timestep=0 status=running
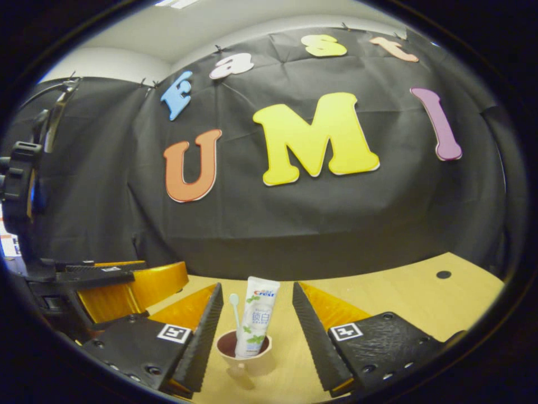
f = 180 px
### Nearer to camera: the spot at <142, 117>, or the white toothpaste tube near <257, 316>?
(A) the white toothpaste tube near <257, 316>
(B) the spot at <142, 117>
(A) the white toothpaste tube near <257, 316>

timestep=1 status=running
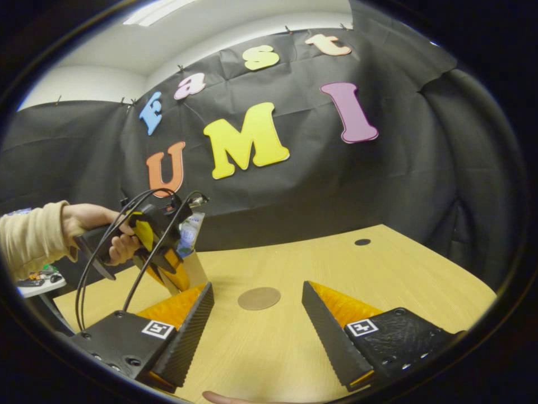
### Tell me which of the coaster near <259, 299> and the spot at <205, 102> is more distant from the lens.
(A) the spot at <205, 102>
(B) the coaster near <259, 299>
(A) the spot at <205, 102>

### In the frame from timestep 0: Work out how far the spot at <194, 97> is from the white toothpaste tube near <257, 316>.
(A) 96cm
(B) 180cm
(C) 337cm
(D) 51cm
(A) 96cm

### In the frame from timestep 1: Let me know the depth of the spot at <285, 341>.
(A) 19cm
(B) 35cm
(A) 19cm

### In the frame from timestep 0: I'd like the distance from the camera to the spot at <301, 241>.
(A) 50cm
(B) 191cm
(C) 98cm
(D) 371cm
(A) 50cm

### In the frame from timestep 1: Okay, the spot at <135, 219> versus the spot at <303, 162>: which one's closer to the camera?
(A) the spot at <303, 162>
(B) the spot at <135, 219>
(B) the spot at <135, 219>

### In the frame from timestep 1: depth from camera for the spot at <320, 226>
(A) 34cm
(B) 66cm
(B) 66cm

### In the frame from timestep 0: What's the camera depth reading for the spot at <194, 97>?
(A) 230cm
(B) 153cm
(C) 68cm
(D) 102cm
(C) 68cm

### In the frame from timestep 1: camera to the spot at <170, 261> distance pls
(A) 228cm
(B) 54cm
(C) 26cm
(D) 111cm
(C) 26cm

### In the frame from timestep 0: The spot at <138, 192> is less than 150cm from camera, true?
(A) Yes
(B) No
(A) Yes

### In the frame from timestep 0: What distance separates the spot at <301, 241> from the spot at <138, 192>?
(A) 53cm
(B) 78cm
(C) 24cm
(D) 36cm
(B) 78cm

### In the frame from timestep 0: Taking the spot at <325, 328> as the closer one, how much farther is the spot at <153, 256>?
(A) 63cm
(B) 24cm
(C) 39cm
(A) 63cm

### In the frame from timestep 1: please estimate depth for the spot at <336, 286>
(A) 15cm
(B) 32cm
(B) 32cm

